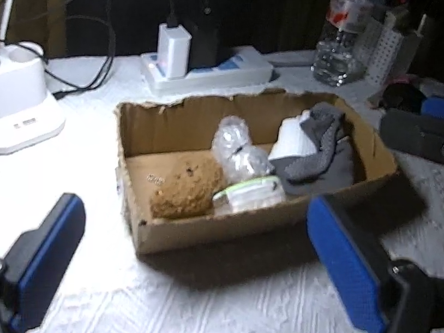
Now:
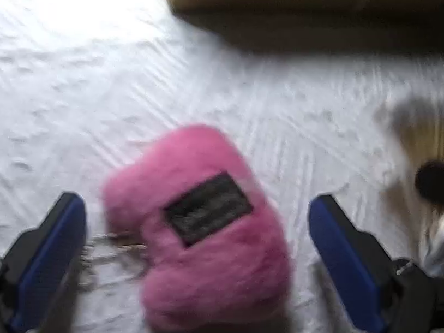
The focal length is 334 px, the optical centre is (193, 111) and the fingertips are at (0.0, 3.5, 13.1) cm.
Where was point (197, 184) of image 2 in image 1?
out of view
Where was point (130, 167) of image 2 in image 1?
out of view
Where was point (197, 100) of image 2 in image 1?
out of view
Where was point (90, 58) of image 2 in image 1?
[81, 303]
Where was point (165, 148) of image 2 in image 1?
out of view
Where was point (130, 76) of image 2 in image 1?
[109, 318]
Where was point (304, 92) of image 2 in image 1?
[235, 318]
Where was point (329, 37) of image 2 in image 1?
[263, 260]
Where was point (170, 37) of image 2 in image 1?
[137, 284]
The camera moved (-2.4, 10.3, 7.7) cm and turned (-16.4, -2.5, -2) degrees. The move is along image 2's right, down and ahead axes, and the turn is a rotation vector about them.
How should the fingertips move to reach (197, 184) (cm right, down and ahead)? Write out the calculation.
Same point in image 1: out of view, so can't triangulate
Depth ≈ 10.3 cm
Right of the camera = (x − centre x) × depth ÷ focal length = (197 − 193) × 10.3 ÷ 334 = 0.1 cm
Down from the camera = (y − centre y) × depth ÷ focal length = (184 − 111) × 10.3 ÷ 334 = 2.3 cm
Offset = (right, down, depth) − fingertips = (0.1, 2.3, 10.3) − (0.0, 3.5, 13.1) = (0.1, -1.2, -2.8) cm
Between the fingers? no
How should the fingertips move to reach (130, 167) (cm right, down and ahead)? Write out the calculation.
Same point in image 1: out of view, so can't triangulate
Depth ≈ 11.6 cm
Right of the camera = (x − centre x) × depth ÷ focal length = (130 − 193) × 11.6 ÷ 334 = -2.2 cm
Down from the camera = (y − centre y) × depth ÷ focal length = (167 − 111) × 11.6 ÷ 334 = 1.9 cm
Offset = (right, down, depth) − fingertips = (-2.2, 1.9, 11.6) − (0.0, 3.5, 13.1) = (-2.2, -1.6, -1.5) cm
Between the fingers? maybe
